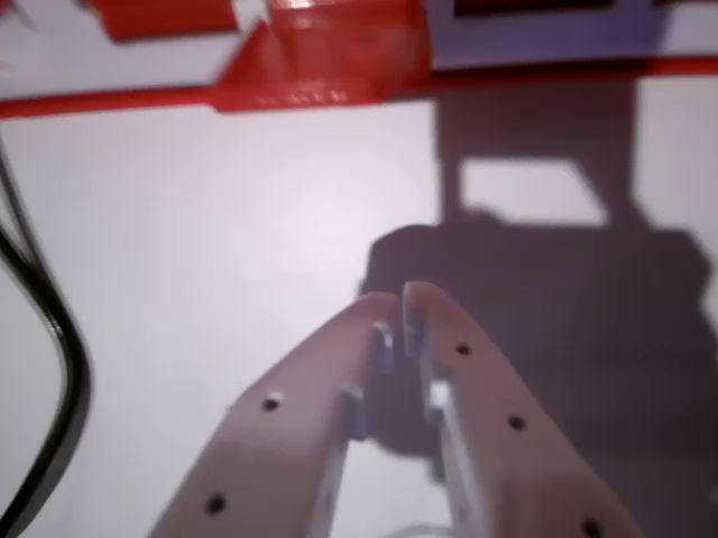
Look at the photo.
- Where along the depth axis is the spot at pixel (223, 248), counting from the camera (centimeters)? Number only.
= 9.6
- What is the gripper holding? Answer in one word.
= Nothing
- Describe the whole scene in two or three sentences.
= Two light-coloured gripper fingers with dark holes reach up from the bottom of the view over a white surface, and a large dark shadow falls on the right. A red line and blurry red shapes run across the top, with a bluish-purple patch toward the right. A dark cable curves along the left edge.
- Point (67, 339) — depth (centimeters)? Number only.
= 10.4
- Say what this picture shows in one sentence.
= A pale two-fingered gripper is seen over a white surface, with red shapes along the top and a dark cable on the left.
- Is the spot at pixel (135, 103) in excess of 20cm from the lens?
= no
